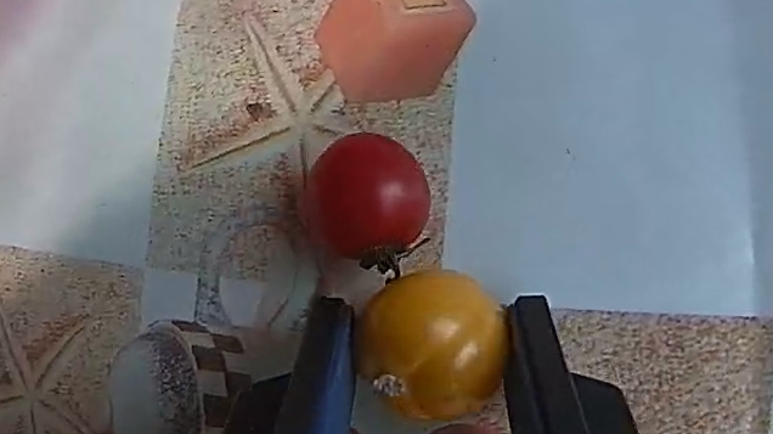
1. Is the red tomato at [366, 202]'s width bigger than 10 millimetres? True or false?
true
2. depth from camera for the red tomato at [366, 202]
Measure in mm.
124
